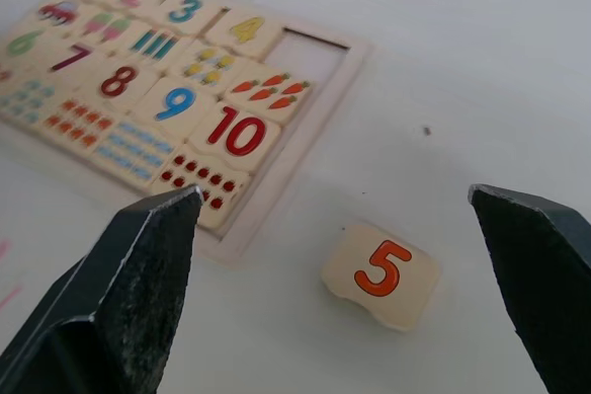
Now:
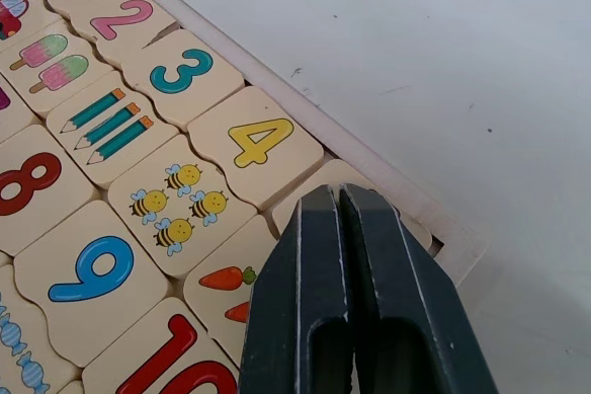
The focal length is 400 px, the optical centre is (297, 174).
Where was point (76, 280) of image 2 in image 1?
[166, 109]
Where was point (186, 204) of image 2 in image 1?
[212, 65]
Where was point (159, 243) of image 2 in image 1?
[204, 84]
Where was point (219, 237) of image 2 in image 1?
[234, 73]
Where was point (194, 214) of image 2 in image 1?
[219, 67]
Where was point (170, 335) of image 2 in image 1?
[225, 114]
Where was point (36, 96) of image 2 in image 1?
[105, 44]
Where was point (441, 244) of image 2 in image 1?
[348, 48]
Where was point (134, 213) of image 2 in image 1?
[185, 76]
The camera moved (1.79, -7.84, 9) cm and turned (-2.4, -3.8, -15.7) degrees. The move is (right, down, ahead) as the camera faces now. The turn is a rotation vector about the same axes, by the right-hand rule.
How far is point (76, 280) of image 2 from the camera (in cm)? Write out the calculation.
In image 1: (166, 109)
Lens distortion: small
Without the rotation = (166, 109) rotated by (2.4, 3.8, 15.7) degrees = (218, 64)
Parallax in y = 64 - 280 = -216 px
Pixels from centre = 64 - 174 = -110 px
Depth = (focal length * move down - pixels from centre * move ahead) / parallax = (400 * (-7.84) - (-110) * 9) / (-216) = (-3136 - (-990)) / (-216) = -2146 / (-216) = 9.9 cm
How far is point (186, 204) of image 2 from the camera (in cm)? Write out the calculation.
In image 1: (212, 65)
Lens distortion: small
Without the rotation = (212, 65) rotated by (2.4, 3.8, 15.7) degrees = (273, 33)
Parallax in y = 33 - 204 = -171 px
Pixels from centre = 33 - 174 = -141 px
Depth = (focal length * move down - pixels from centre * move ahead) / parallax = (400 * (-7.84) - (-141) * 9) / (-171) = (-3136 - (-1269)) / (-171) = -1867 / (-171) = 10.9 cm
